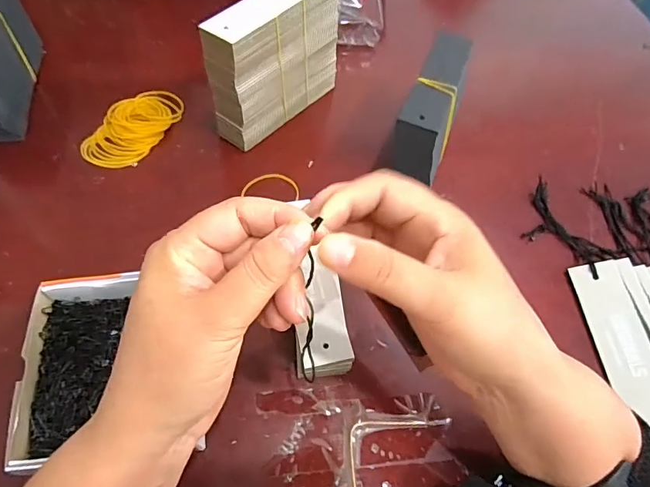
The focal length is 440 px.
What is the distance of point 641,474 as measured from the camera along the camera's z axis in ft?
0.652

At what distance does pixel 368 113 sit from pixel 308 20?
100 millimetres

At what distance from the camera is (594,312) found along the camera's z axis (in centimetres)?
32.6

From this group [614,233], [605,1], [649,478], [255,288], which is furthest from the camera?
[605,1]

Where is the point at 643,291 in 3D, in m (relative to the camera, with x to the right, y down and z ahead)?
(0.234, 0.036, 0.325)

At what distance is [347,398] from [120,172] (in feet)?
0.852

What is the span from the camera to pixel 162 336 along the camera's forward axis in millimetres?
172

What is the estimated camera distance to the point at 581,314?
33.2cm

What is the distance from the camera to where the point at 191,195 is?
0.363m

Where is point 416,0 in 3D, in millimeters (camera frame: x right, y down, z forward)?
(212, -562, 1042)

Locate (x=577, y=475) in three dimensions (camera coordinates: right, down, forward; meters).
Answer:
(0.116, 0.107, 0.200)

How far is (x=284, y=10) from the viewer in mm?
335

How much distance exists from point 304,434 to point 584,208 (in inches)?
12.13

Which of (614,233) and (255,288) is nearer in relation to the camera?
(255,288)

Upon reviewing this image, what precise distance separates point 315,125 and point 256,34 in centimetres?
11.0

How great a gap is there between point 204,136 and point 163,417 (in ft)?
0.939

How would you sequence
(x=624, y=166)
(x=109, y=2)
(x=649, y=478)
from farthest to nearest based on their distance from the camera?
(x=109, y=2), (x=624, y=166), (x=649, y=478)

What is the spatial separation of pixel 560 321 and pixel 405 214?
20.5cm

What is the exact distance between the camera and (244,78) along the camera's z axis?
1.110 feet

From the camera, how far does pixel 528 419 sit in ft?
0.657

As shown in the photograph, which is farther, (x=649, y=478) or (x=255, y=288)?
(x=649, y=478)

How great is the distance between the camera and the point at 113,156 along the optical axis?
0.376 meters

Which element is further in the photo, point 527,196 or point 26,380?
point 527,196
